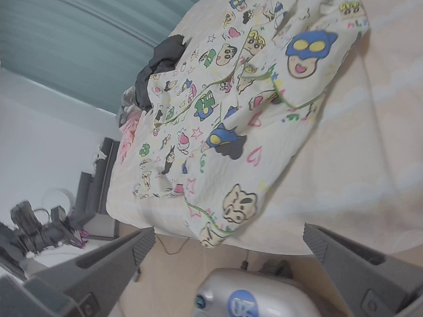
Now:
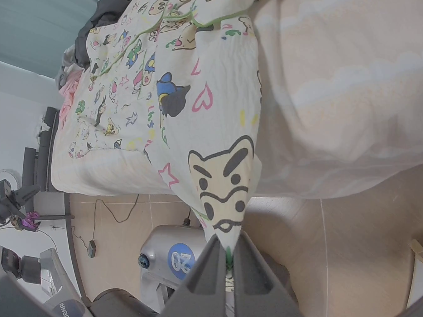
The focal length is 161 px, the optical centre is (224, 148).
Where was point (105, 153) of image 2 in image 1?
[177, 204]
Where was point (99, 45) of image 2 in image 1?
[161, 92]
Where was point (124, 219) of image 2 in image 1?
[175, 252]
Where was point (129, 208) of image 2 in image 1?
[181, 241]
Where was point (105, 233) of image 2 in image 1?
[152, 261]
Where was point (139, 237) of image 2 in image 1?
[190, 272]
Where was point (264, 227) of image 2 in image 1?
[326, 273]
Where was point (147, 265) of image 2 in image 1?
[203, 306]
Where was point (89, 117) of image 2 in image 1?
[155, 163]
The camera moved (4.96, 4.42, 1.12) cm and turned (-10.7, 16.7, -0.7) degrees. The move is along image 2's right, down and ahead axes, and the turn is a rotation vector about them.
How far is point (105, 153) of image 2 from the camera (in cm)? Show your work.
Match in image 1: (177, 204)
Lens distortion: too large to triangulate
Depth by eye ≈ 24.2 cm
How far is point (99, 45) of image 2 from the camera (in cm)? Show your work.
Match in image 1: (161, 92)
Lens distortion: too large to triangulate
Depth by eye ≈ 37.1 cm
